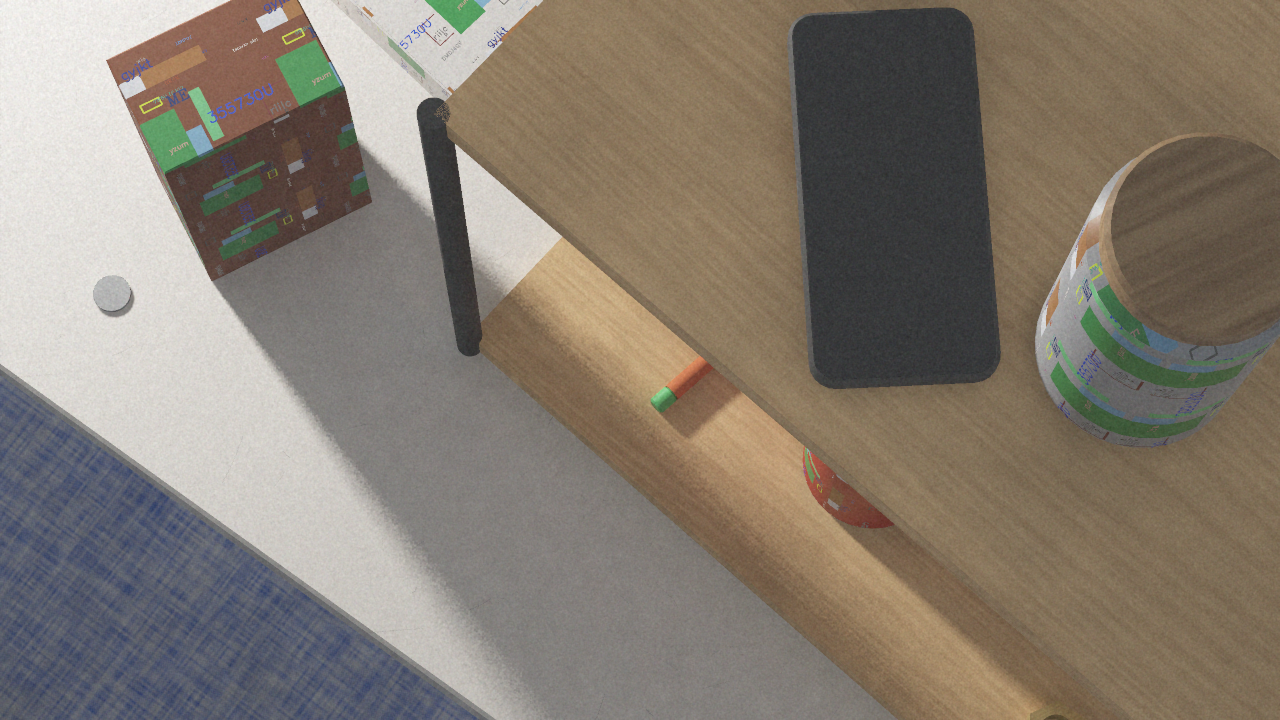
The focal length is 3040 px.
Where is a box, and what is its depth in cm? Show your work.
Position in the image: (245, 128)
Opposite edges: (156, 171), (341, 82)
Span in the image = √((341 − 156)² + (171 − 82)²) = 205 px
Real span ≈ 9.0 cm
Depth = focal length × real span / span in the image = 3040 × 9.0 / 205 = 133.5 cm
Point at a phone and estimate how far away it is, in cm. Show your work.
Position in the image: (892, 199)
Opposite edges: (798, 204), (986, 191)
Span in the image = √((986 − 798)² + (204 − 191)²) = 188 px
Real span ≈ 7.1 cm
Depth = focal length × real span / span in the image = 3040 × 7.1 / 188 = 114.8 cm
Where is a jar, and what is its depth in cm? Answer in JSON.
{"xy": [1166, 292], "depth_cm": 99.3}
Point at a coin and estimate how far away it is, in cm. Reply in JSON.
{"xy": [112, 293], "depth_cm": 149.1}
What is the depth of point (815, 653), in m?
1.45
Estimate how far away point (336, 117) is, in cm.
137.5
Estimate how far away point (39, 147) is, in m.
1.51
